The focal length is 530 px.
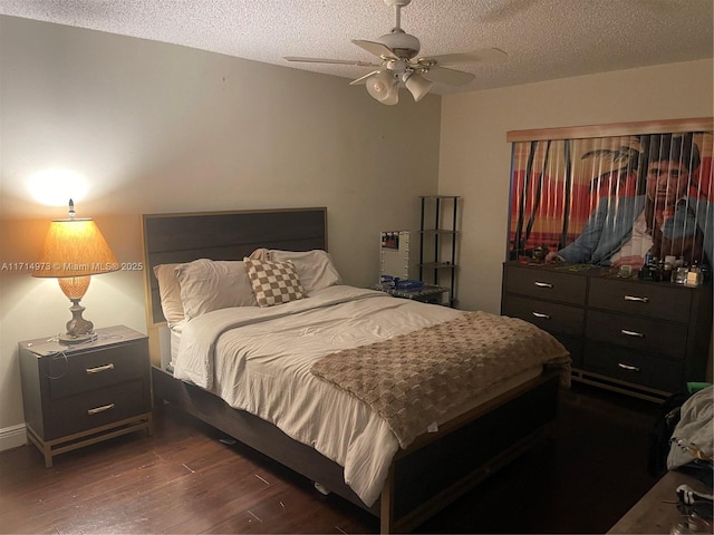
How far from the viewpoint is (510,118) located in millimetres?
4691

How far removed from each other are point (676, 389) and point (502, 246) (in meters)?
1.85

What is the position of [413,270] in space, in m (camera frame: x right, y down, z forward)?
(0.55, 0.03, 5.22)

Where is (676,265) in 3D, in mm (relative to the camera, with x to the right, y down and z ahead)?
(2240, -12, 3734)

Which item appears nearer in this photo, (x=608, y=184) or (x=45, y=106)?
(x=45, y=106)

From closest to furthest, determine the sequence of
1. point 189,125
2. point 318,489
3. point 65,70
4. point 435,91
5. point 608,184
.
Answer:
point 318,489 < point 65,70 < point 189,125 < point 608,184 < point 435,91

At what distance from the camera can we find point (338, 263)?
15.0 ft

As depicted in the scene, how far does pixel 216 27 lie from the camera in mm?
2984

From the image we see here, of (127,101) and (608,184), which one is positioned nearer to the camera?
(127,101)

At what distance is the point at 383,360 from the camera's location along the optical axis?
8.09 feet

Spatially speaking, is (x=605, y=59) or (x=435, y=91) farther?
(x=435, y=91)

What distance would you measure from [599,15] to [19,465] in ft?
12.5

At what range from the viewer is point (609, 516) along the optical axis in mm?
2416

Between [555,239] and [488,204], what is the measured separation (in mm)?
715

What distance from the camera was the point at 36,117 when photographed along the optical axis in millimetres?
2893

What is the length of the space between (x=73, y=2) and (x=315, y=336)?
2.05 m

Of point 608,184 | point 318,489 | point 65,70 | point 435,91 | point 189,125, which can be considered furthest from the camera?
point 435,91

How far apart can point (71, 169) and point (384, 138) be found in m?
2.60

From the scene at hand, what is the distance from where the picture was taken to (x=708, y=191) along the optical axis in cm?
368

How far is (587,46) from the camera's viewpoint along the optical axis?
3326mm

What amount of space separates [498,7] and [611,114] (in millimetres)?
1950

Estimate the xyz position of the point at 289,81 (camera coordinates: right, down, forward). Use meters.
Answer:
(-0.51, -1.40, 4.02)

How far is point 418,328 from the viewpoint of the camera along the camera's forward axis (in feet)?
10.2
